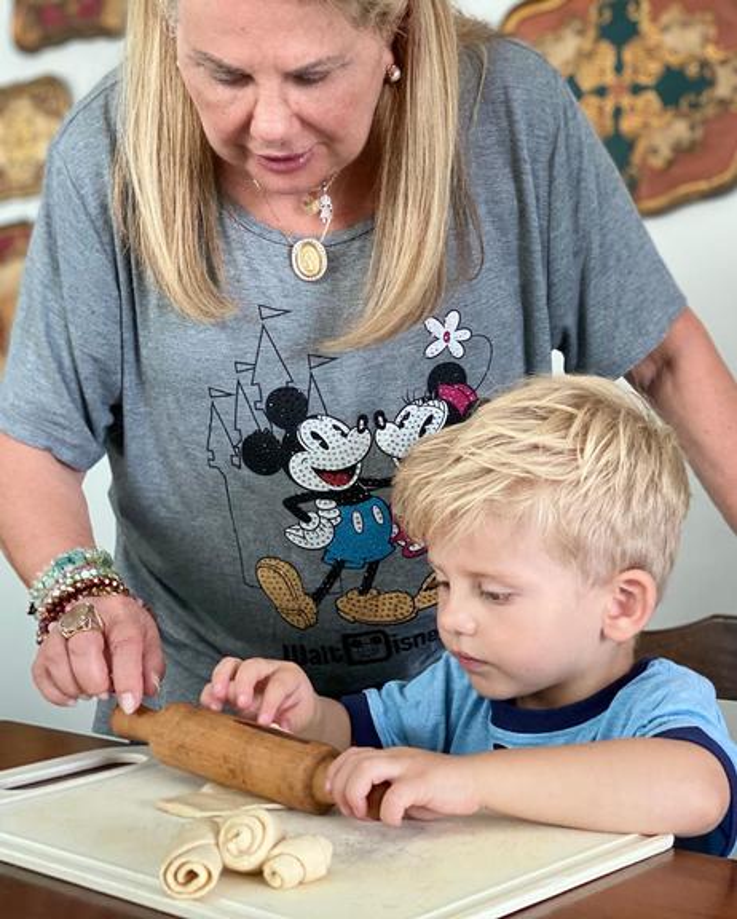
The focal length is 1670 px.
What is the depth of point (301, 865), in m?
1.06
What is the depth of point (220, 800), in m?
1.26
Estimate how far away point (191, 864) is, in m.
1.05
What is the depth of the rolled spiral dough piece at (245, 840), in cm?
108.5
